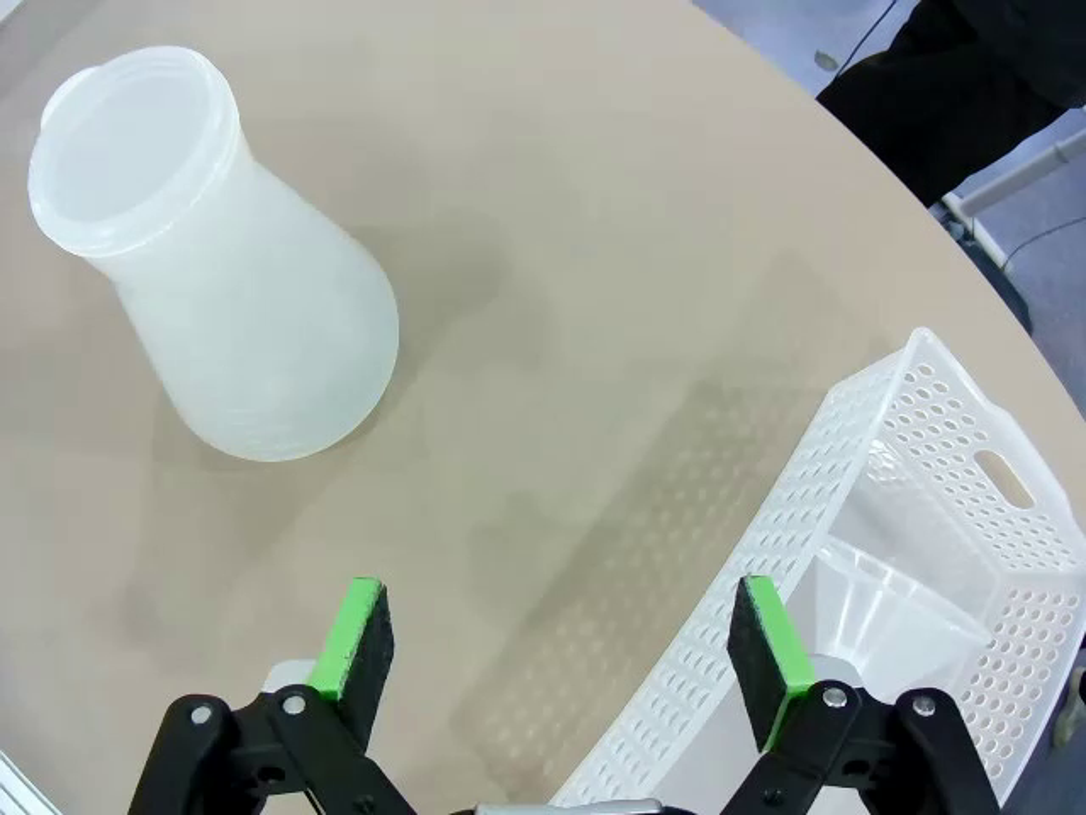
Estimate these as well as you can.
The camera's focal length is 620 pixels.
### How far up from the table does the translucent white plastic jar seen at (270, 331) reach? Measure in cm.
16.8

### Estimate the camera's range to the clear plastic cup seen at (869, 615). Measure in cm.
28.8

